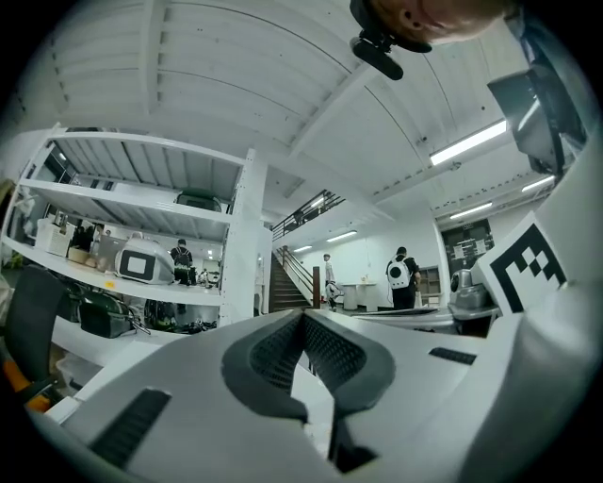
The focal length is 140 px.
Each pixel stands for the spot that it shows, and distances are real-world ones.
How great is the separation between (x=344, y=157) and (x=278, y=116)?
1.093 meters

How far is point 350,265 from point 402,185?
2.755 m

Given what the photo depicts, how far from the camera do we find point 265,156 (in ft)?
4.890

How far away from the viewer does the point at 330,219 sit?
3974 millimetres

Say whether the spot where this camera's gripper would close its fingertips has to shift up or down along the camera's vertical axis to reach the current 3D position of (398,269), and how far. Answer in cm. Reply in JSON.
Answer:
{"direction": "down", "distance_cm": 35.4}

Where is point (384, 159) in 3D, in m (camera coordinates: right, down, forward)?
(1.305, -1.267, 1.853)

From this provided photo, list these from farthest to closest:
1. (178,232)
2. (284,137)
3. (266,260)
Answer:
(266,260)
(284,137)
(178,232)

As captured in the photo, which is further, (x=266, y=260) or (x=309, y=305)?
(x=309, y=305)

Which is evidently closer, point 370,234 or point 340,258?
point 370,234

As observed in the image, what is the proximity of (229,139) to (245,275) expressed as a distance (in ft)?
5.075

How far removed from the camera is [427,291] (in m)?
2.425

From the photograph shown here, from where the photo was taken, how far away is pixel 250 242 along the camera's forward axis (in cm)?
116.4

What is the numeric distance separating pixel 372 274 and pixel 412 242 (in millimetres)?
1332

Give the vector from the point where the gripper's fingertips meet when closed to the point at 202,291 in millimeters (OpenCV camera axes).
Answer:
(-533, 217, 534)

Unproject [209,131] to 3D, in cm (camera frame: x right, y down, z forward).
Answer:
(-106.8, -128.4, 124.9)

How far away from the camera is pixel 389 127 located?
1329 millimetres

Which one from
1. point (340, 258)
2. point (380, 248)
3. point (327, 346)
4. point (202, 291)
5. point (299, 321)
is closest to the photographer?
point (327, 346)

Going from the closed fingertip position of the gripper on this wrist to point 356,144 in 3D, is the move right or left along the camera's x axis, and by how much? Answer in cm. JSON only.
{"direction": "right", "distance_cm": 75.6}

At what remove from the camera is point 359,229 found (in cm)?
426.6

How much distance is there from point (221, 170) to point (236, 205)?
15.85 inches

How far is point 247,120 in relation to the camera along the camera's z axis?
1.338 metres

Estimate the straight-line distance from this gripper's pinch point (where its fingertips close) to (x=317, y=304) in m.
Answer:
3.958

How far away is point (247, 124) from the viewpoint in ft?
4.585

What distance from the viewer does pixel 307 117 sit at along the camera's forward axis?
1.344m

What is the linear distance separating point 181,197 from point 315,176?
68.47 inches

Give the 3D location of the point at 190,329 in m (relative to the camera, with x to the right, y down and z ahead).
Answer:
(-1.310, 1.055, 1.278)

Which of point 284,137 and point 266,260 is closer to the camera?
point 284,137
